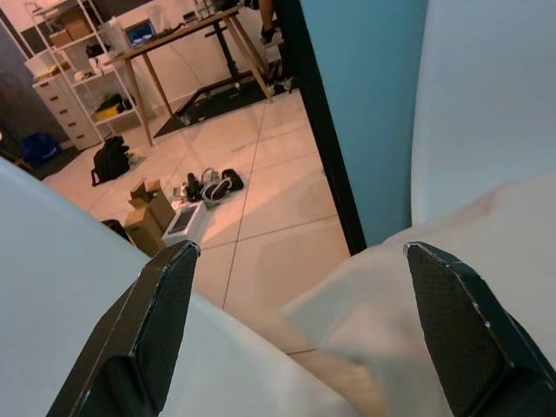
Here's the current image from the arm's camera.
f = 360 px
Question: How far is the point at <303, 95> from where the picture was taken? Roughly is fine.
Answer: About 0.53 m

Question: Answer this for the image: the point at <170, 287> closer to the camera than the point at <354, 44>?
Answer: Yes

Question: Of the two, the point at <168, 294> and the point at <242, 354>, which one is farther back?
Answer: The point at <242, 354>

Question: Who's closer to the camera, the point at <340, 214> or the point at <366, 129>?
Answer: The point at <366, 129>

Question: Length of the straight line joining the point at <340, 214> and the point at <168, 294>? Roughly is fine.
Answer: About 0.58 m

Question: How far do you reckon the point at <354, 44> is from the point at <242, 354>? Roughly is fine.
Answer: About 0.41 m

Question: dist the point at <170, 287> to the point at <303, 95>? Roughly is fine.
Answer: About 0.49 m

